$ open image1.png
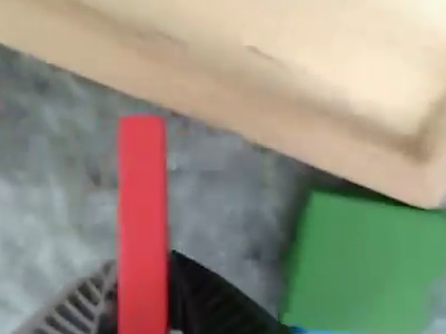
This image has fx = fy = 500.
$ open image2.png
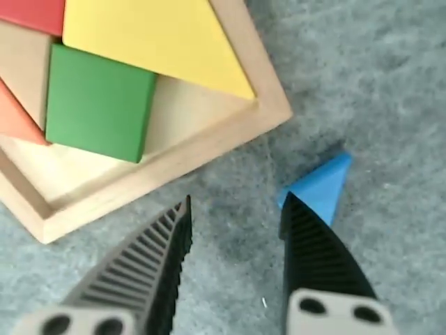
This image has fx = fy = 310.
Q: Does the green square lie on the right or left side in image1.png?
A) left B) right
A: B
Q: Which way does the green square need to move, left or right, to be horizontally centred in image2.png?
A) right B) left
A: A
